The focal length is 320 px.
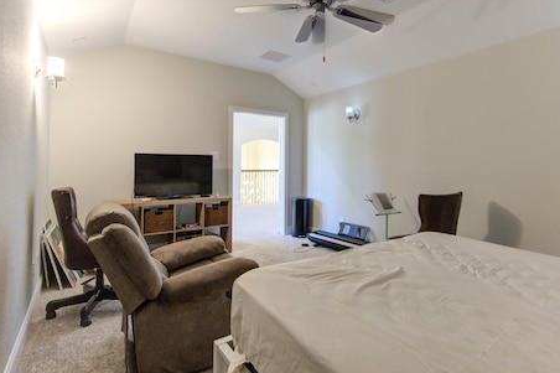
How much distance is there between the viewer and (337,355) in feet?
3.02

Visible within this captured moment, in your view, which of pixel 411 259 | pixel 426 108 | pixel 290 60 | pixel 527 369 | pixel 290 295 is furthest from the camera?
pixel 290 60

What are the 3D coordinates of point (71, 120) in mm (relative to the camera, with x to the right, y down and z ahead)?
(-2487, -824, 4191)

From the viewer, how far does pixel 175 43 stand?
4.28 m

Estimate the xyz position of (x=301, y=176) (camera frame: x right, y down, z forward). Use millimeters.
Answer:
(444, -204, 5941)

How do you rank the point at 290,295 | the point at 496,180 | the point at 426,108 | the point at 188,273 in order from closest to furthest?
the point at 290,295 < the point at 188,273 < the point at 496,180 < the point at 426,108

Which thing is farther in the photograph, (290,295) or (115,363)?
(115,363)

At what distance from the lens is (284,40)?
3.95m

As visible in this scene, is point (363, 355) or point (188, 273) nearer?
point (363, 355)

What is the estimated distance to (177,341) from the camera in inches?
79.3

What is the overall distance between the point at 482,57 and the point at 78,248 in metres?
4.24

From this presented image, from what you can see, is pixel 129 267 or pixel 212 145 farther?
pixel 212 145

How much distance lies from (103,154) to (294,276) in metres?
3.78

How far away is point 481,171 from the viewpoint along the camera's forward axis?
10.4 feet

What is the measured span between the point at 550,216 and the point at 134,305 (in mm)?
3338

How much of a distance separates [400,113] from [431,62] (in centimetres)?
75

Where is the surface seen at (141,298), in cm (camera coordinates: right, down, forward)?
(-74, 60, 193)

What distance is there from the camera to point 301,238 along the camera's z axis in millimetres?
5485

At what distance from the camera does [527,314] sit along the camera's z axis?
3.49ft

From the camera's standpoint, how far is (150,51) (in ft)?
15.0

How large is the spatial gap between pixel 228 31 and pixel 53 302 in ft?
10.2

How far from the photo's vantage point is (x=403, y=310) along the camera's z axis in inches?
45.1

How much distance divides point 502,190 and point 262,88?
3.96m
